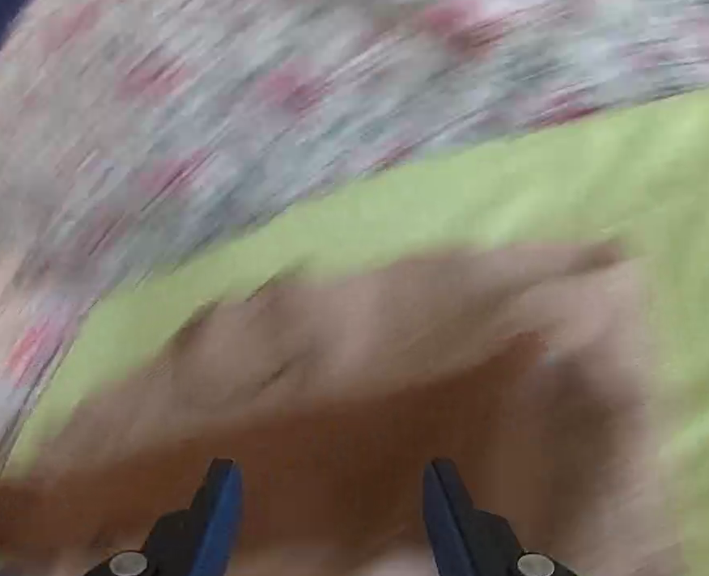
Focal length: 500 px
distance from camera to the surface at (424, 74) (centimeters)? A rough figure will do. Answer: Relative to the camera, the surface at (424, 74) sits at a depth of 37 cm.
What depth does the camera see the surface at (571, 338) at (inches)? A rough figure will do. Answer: The camera is separated from the surface at (571, 338) by 8 in.
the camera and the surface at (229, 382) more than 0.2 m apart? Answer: yes
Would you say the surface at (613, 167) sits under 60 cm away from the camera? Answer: yes
